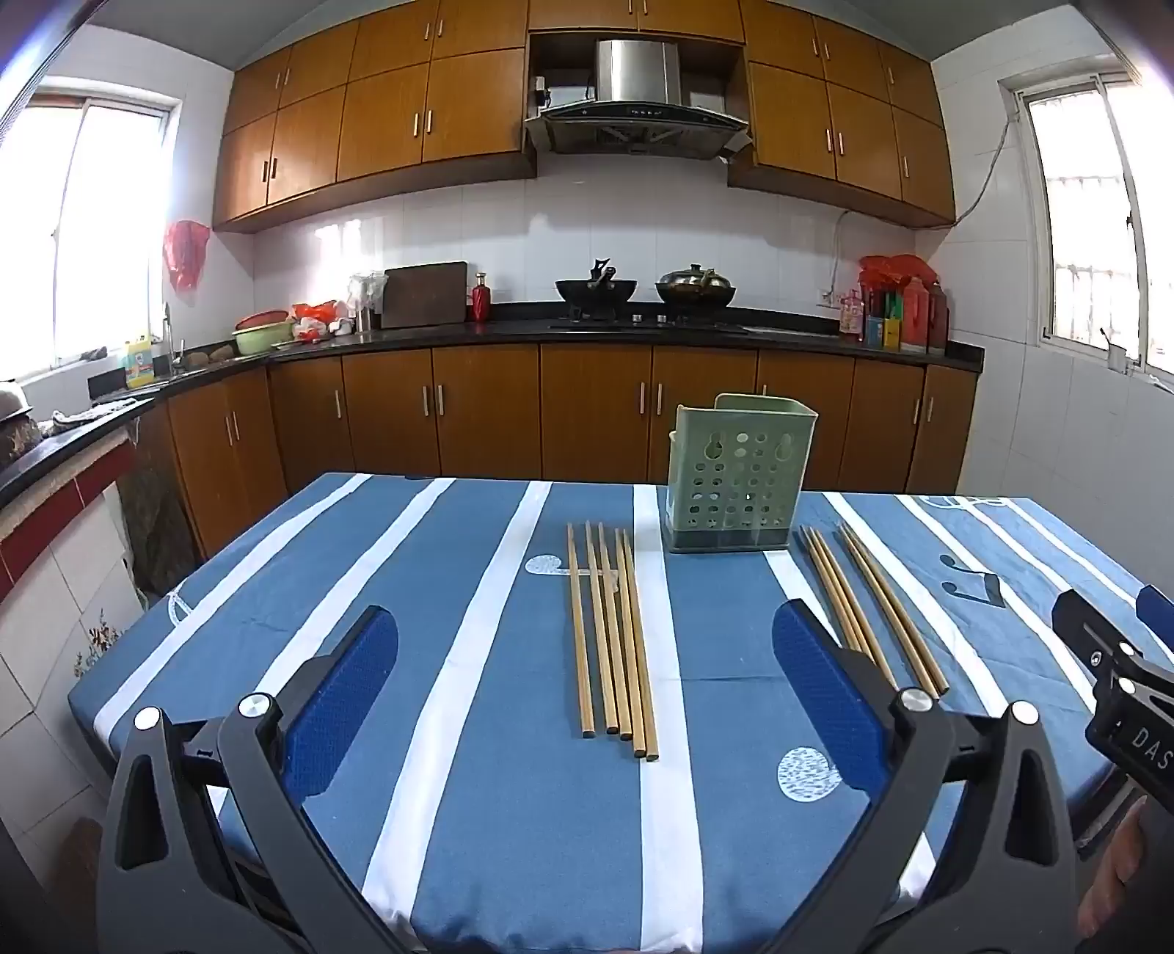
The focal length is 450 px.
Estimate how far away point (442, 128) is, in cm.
132.8
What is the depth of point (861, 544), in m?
0.429
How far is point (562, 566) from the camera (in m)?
0.404
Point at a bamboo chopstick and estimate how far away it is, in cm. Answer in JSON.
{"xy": [572, 558], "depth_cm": 41.5}
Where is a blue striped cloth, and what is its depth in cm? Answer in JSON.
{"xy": [470, 813], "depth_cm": 17.8}
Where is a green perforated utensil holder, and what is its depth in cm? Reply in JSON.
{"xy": [739, 455], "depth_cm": 39.1}
